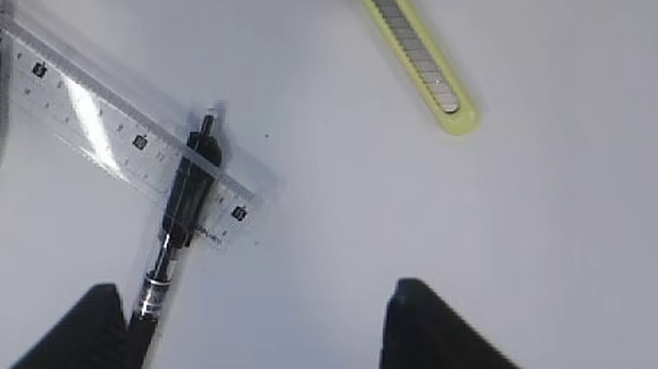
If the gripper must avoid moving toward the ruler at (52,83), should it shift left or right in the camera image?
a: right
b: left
a
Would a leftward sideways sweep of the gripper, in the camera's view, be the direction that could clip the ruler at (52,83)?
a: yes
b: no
a
